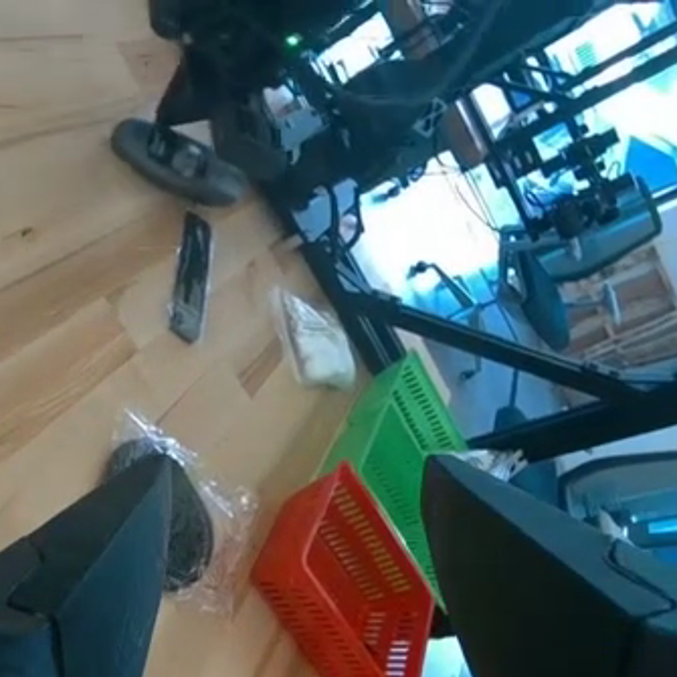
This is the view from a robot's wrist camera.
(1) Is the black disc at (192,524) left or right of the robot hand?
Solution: Left.
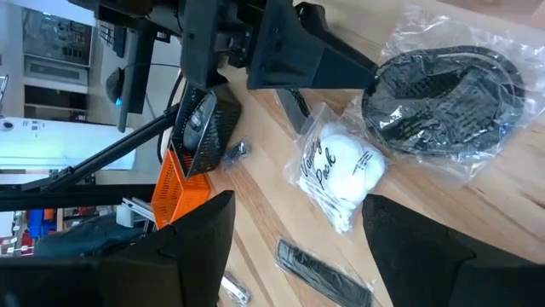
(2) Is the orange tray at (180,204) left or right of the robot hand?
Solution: Left.
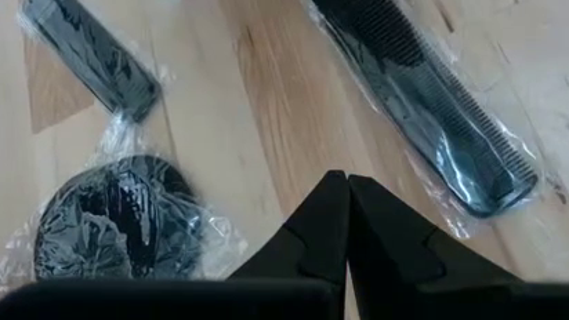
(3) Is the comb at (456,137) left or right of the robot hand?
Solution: Right.
